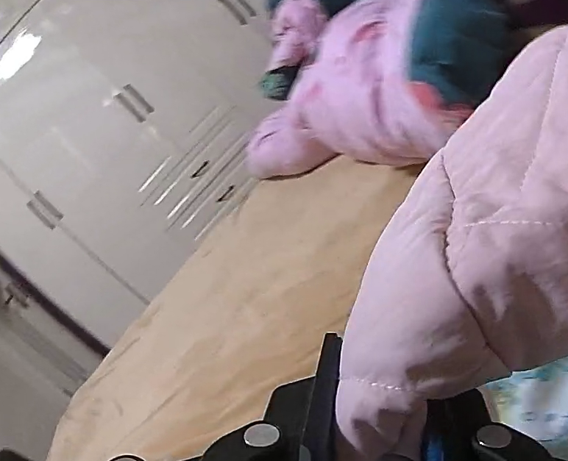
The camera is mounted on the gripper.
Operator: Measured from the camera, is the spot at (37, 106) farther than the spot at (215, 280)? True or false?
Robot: True.
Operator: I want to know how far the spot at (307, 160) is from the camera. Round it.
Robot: 1.3 meters.
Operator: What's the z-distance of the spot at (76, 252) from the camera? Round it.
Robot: 2.5 meters.
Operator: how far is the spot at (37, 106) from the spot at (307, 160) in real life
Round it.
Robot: 1.9 meters.
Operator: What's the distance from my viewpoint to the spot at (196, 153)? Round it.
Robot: 2.6 meters.
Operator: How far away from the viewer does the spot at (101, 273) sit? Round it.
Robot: 2.6 meters.
